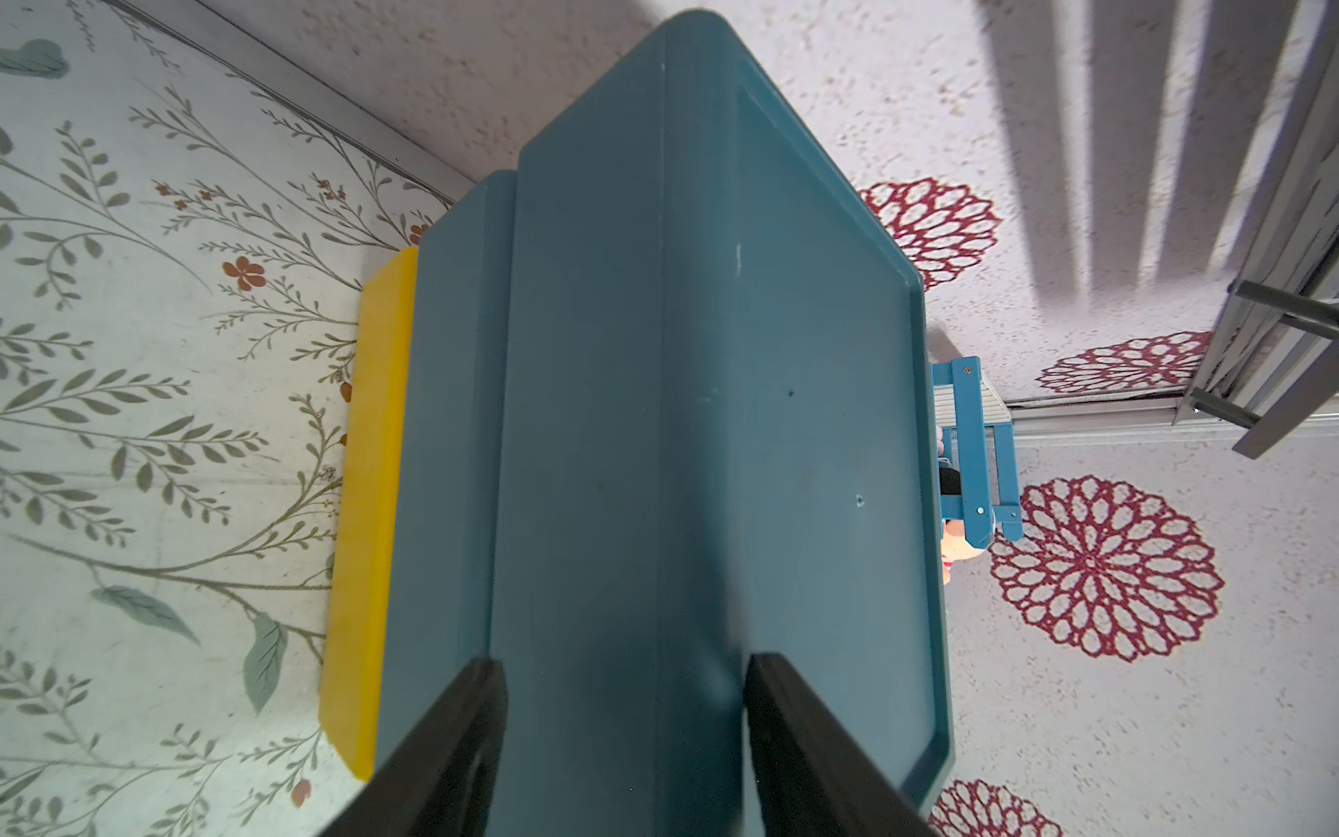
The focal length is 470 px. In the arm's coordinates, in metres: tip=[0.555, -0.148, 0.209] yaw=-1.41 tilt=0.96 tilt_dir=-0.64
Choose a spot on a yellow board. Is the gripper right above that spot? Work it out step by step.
Yellow board: pixel (360, 588)
Going straight down, the gripper lands at: (637, 678)
Offset right in the picture ~ -0.010 m
Offset up in the picture ~ -0.001 m
Picture right, in the arm's axes = (cos(yaw), sin(yaw)) = (cos(-1.41), sin(-1.41)) = (0.160, -0.987)
Picture up, in the arm's axes = (-sin(yaw), cos(yaw)) = (0.987, 0.160)
Move = offset right * picture right + offset up * picture up = -0.010 * (0.160, -0.987) + (-0.001) * (0.987, 0.160) = (-0.003, 0.010) m
Target = tip + move = (0.555, -0.148) + (-0.003, 0.010) = (0.552, -0.138) m
Distance to move = sqrt((-0.003)**2 + 0.010**2) = 0.010 m
Lined up (within 0.02 m)? 0.010 < 0.02, so yes
